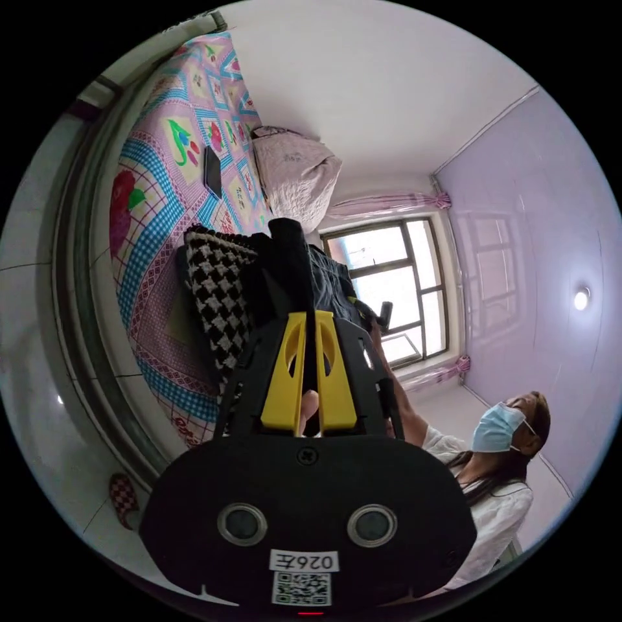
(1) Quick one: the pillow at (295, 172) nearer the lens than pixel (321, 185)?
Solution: Yep.
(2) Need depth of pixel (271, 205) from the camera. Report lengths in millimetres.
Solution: Approx. 1272 mm.
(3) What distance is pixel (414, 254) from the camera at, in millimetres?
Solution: Approx. 2505 mm.
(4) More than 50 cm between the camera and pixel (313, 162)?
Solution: Yep.
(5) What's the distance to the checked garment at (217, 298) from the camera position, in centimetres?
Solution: Approx. 19.6 cm.
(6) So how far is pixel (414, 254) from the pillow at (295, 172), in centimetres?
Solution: Approx. 221.3 cm.
